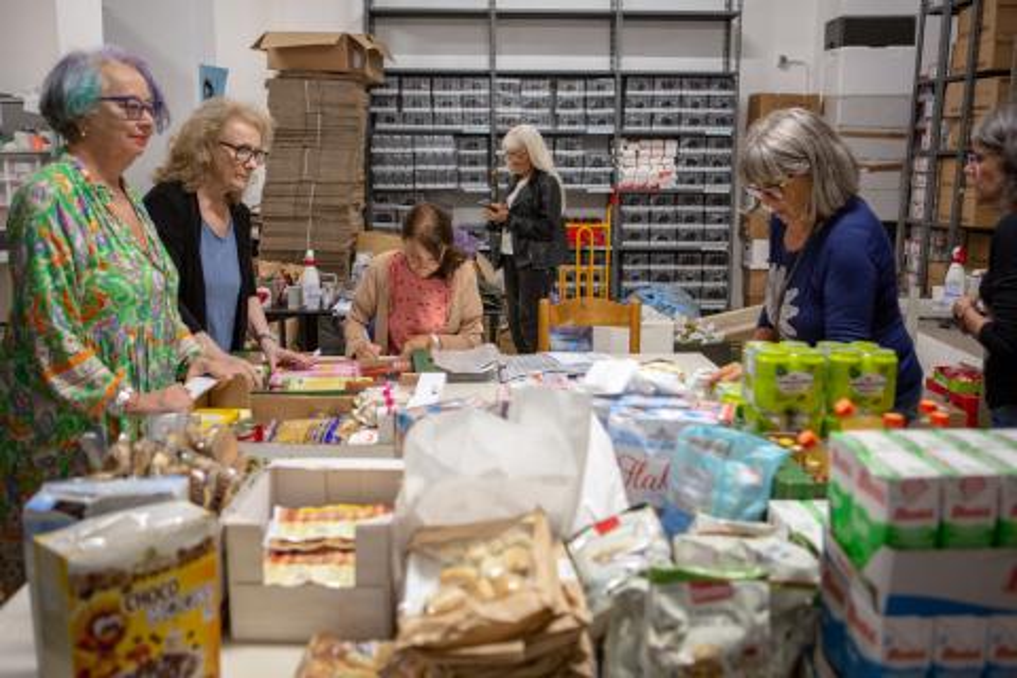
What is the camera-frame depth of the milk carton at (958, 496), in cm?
101.3
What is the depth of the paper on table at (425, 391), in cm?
224.4
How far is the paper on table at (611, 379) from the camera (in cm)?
185.3
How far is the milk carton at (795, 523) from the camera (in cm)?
128.5
